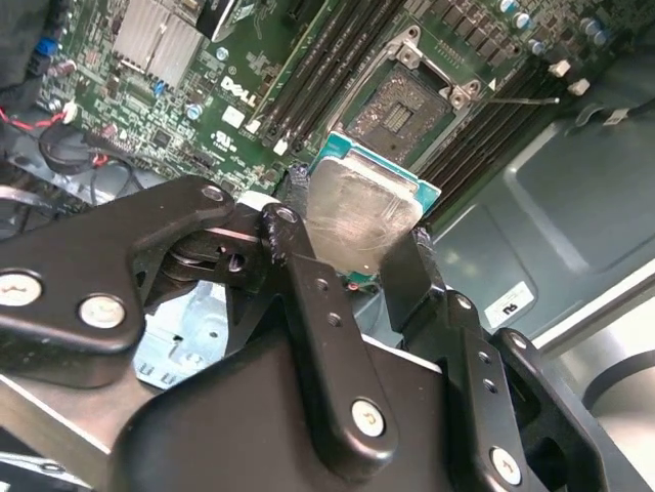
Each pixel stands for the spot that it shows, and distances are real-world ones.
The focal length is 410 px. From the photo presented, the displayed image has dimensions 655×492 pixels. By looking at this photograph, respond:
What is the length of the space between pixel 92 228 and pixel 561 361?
1.384 ft

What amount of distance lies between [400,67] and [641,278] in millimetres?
182

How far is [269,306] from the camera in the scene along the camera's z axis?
9.2cm

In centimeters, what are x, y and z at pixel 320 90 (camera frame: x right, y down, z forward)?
(-0.3, -10.4, 27.6)

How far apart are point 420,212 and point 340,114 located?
164 millimetres

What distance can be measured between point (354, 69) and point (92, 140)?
199 millimetres

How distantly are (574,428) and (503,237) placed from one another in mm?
203

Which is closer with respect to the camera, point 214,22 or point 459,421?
point 459,421

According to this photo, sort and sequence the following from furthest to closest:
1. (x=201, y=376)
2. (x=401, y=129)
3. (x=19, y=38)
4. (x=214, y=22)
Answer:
(x=401, y=129), (x=19, y=38), (x=214, y=22), (x=201, y=376)

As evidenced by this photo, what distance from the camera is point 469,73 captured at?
0.270m

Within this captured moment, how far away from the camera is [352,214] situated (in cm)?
14.6

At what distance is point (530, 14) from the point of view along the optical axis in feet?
0.820

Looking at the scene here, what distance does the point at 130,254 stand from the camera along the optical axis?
73mm

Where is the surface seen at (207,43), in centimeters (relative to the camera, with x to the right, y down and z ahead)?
(-7.7, -13.1, 26.3)

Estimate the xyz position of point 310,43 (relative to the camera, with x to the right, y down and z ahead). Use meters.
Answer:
(-0.009, -0.126, 0.254)

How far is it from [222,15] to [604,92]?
240 mm

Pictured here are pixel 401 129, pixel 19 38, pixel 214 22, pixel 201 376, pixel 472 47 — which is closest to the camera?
pixel 201 376

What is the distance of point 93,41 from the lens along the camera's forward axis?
26.2cm

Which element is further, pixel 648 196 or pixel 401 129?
pixel 401 129

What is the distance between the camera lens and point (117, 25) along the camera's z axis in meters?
0.256

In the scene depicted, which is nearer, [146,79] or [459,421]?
[459,421]

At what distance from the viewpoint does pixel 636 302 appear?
7.27 inches

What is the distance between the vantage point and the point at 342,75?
0.271m
